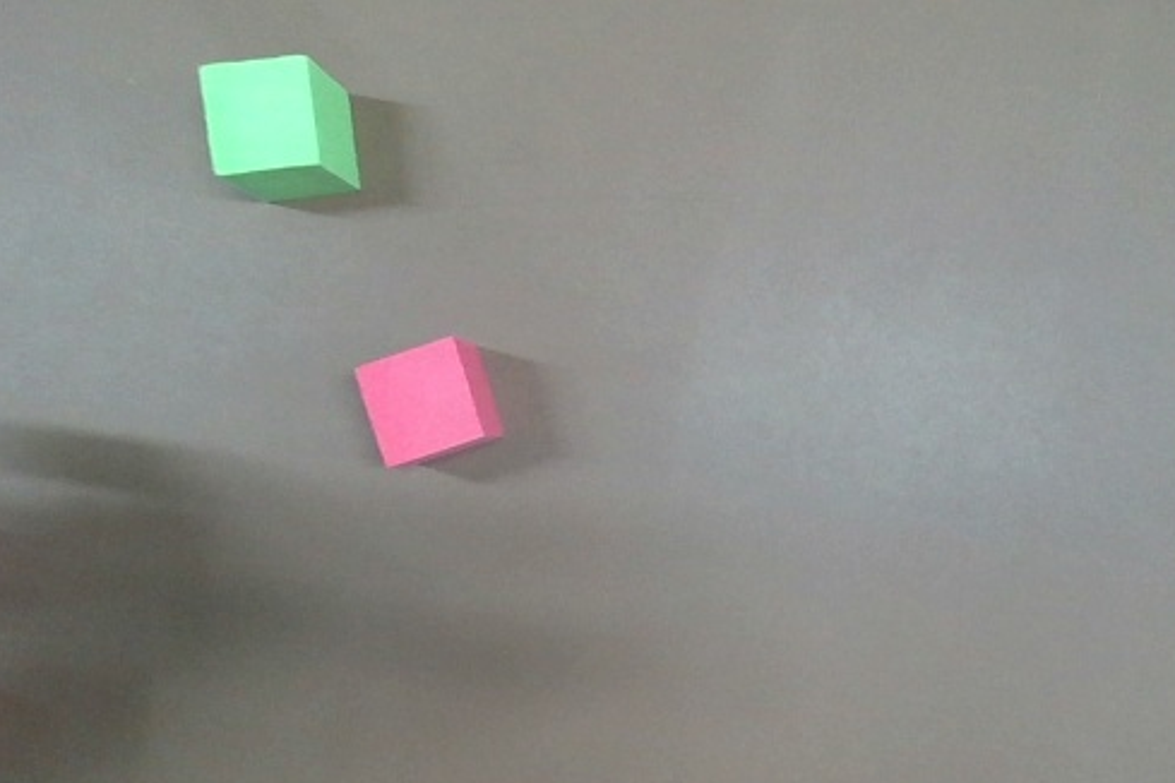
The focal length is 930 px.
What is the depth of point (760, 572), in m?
0.596
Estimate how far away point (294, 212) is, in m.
0.581
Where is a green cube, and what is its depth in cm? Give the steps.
Pixel: (277, 114)
Edge pixels: (209, 136), (352, 119)
Size in pixels = sqrt((352 - 209)^2 + (136 - 119)^2) = 144 px
Physical size: about 8.2 cm
Distance = focal length * physical size / size in pixels = 930 * 8.2 / 144 = 53.0 cm
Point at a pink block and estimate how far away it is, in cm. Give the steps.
Pixel: (426, 395)
Edge pixels: (412, 348), (446, 453)
Size in pixels = sqrt((446 - 412)^2 + (453 - 348)^2) = 110 px
Physical size: about 6.3 cm
Distance = focal length * physical size / size in pixels = 930 * 6.3 / 110 = 53.3 cm
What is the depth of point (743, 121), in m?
0.577
